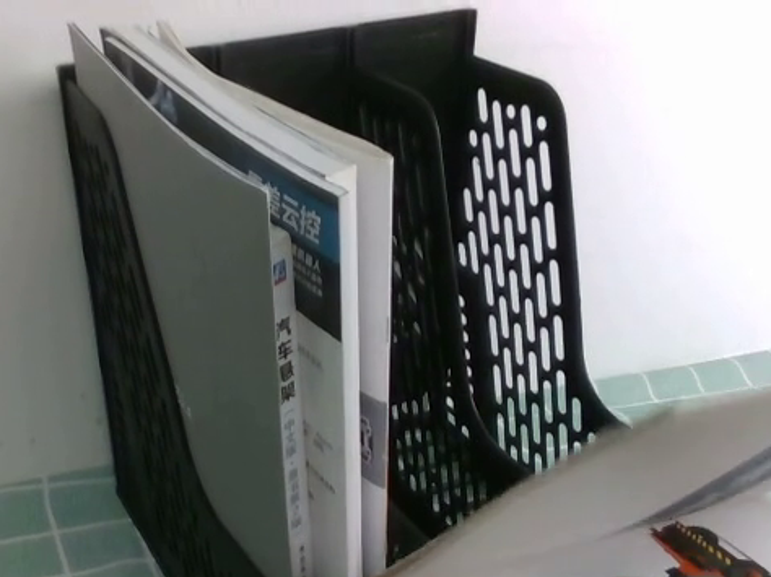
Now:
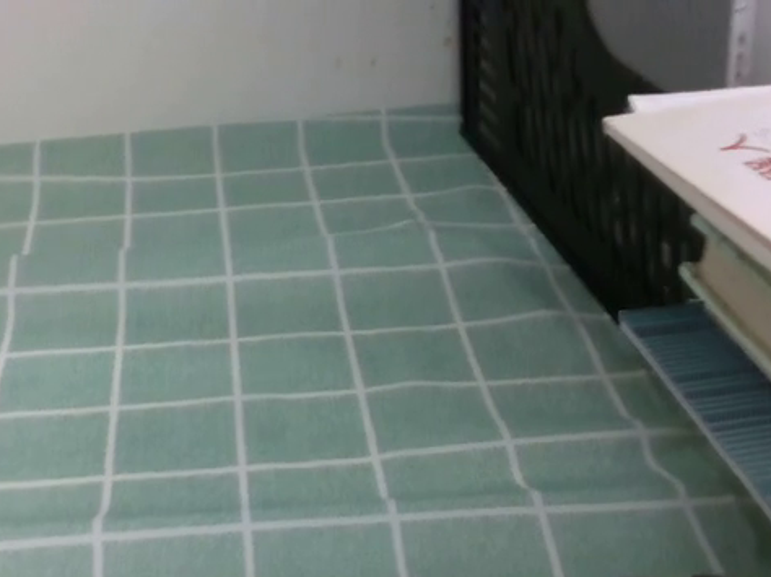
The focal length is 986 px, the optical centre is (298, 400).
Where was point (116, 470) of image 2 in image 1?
out of view
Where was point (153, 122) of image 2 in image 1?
out of view
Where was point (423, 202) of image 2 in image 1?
out of view
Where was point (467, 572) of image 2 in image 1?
out of view
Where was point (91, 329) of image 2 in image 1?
out of view
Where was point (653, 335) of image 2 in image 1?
out of view
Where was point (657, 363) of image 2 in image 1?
out of view
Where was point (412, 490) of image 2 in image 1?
out of view
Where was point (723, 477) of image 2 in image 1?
out of view
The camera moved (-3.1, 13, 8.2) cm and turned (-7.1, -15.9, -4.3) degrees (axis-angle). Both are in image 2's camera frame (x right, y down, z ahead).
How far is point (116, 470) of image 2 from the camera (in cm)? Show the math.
Same point in image 1: out of view, so can't triangulate
Estimated depth: about 35.4 cm
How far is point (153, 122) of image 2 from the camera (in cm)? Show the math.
Same point in image 1: out of view, so can't triangulate
Estimated depth: about 55.7 cm
